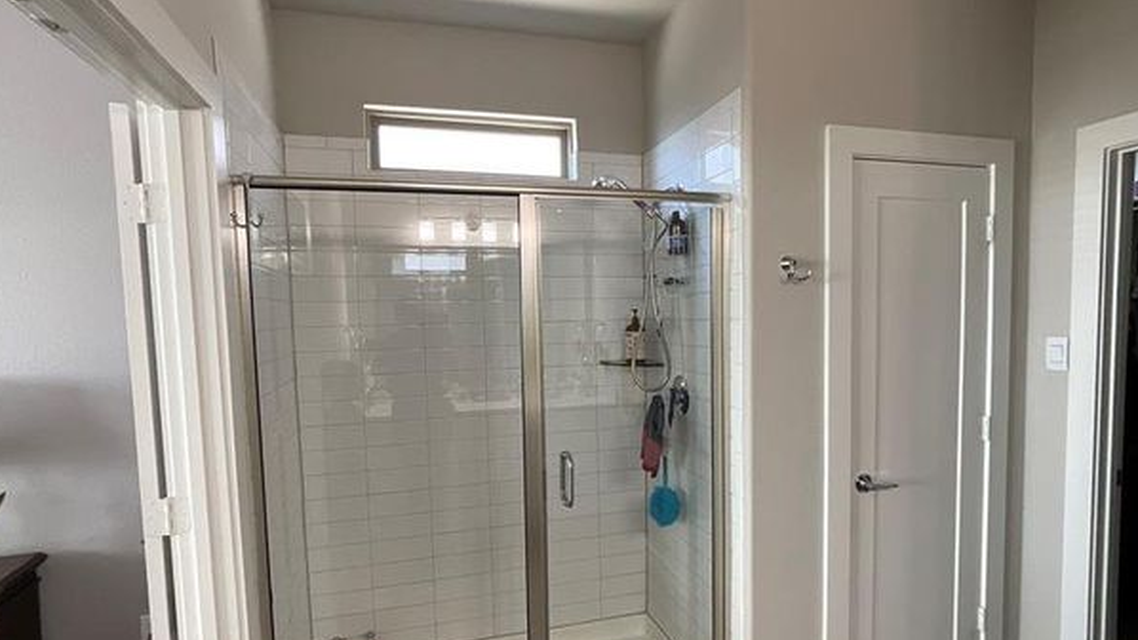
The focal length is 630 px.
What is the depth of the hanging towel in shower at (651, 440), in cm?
278.9
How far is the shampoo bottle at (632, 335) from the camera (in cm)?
291.6
